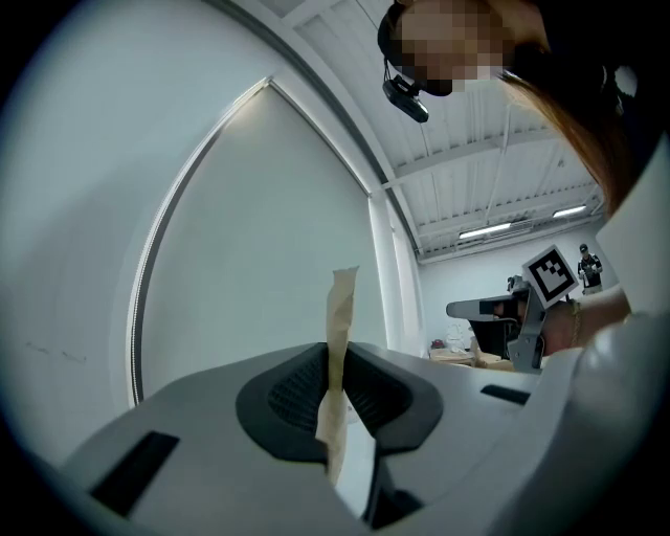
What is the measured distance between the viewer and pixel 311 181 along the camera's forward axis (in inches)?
36.88

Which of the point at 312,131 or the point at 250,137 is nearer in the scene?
the point at 250,137

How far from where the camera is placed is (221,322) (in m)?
0.387

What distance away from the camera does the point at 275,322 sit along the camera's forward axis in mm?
545

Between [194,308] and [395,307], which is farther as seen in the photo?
[395,307]

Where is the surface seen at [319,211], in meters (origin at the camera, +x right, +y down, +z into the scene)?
(-0.090, -0.336, 0.946)

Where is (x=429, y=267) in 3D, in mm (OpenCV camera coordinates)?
(2969, 41, 4489)

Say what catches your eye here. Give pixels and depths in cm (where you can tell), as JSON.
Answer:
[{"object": "marker cube", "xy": [552, 275]}, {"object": "thin beige toothbrush", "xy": [337, 347], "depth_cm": 9.5}]

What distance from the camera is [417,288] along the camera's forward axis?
9.623ft

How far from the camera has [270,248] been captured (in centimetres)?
59.3

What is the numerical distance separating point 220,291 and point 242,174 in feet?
1.500

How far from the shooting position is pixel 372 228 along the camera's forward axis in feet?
5.965

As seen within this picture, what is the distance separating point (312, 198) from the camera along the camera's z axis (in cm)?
90.7

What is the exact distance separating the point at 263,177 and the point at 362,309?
1054 millimetres

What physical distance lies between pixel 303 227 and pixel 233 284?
17.75 inches

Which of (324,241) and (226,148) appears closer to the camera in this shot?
(226,148)

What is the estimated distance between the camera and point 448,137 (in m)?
1.366

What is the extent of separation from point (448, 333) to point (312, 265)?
4.338 metres
